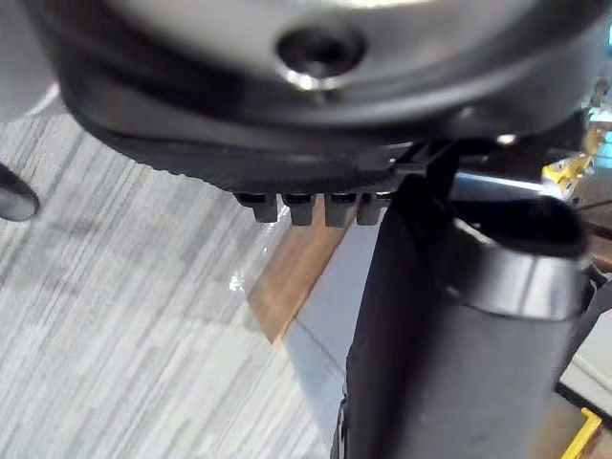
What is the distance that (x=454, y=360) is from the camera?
4.4 cm

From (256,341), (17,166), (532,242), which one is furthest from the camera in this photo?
(256,341)

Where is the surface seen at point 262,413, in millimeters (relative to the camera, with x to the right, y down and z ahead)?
(-225, 668, 1140)

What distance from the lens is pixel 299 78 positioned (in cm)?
4.1

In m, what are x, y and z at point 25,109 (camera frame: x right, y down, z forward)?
(-0.148, -0.069, 0.141)

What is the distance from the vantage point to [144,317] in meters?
0.71

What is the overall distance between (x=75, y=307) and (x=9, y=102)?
64.3 centimetres

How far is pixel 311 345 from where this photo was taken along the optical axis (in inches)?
22.88

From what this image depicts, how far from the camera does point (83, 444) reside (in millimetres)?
767

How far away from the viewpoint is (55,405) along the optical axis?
0.68 m

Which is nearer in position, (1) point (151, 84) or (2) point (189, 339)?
(1) point (151, 84)

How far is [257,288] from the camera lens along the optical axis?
79.8cm

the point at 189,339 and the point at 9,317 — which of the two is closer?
the point at 9,317

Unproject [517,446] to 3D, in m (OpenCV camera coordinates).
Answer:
(0.033, 0.033, 0.047)

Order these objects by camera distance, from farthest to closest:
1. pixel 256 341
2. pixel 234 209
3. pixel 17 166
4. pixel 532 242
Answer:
pixel 256 341
pixel 234 209
pixel 17 166
pixel 532 242

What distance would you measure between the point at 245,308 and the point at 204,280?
0.554 ft

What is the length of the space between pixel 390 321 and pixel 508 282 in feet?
0.07

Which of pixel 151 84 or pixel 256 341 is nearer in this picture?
pixel 151 84

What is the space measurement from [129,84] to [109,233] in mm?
679

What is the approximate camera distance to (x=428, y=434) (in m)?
0.05

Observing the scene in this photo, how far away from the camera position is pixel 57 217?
20.98 inches

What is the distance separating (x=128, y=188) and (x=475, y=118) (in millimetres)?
672
